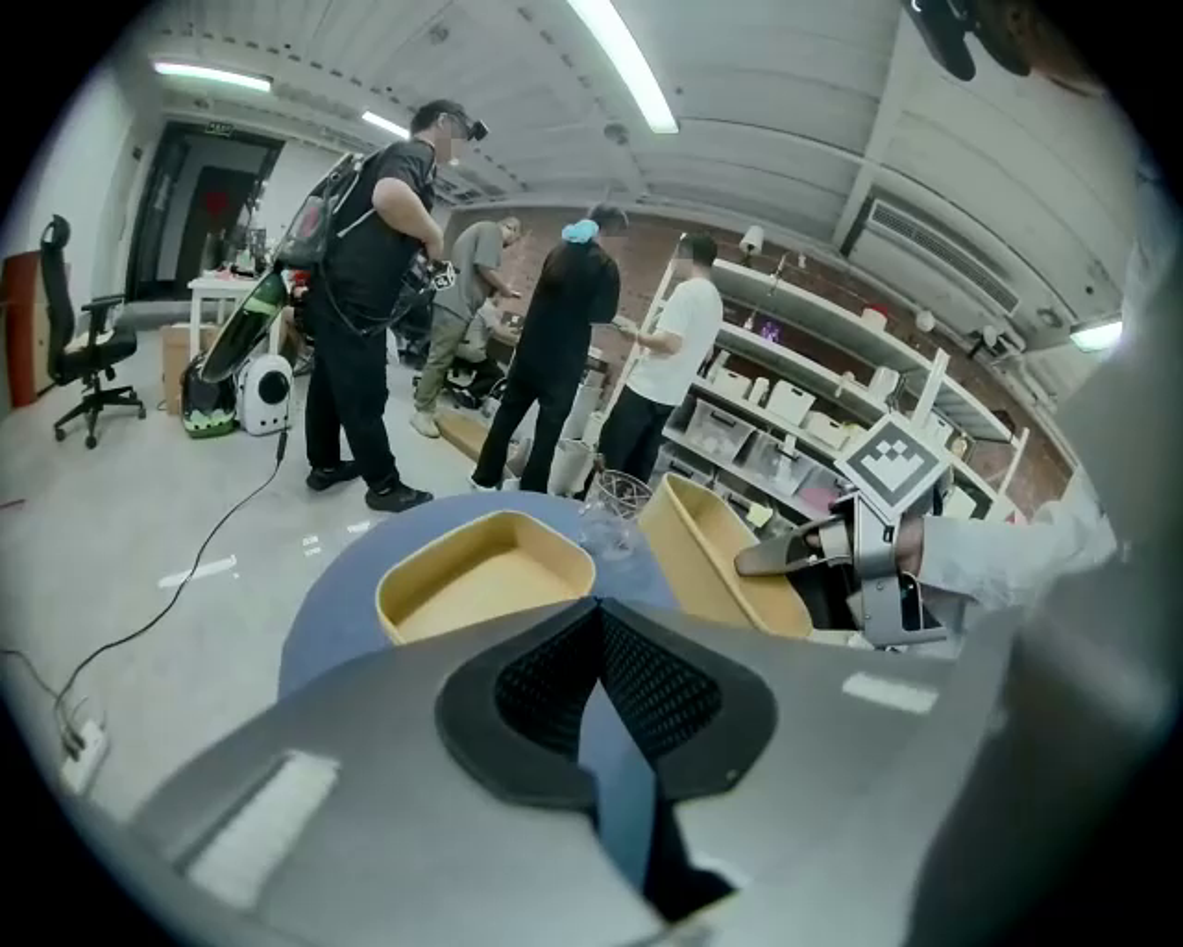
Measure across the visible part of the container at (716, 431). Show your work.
True size ≈ 37.2 cm
Edges: (692, 421), (742, 446)
Size in the image = √((742 - 692)² + (446 - 421)²) = 56 px
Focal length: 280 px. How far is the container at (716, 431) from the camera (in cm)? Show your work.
Depth = focal length × true size / size in the image = 280 × 37.2 / 56 = 186.0 cm
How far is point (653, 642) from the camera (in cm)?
7.3
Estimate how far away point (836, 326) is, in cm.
146.2
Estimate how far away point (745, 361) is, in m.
2.04
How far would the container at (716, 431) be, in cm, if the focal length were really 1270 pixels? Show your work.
Depth = focal length × true size / size in the image = 1270 × 37.2 / 56 = 843.6 cm
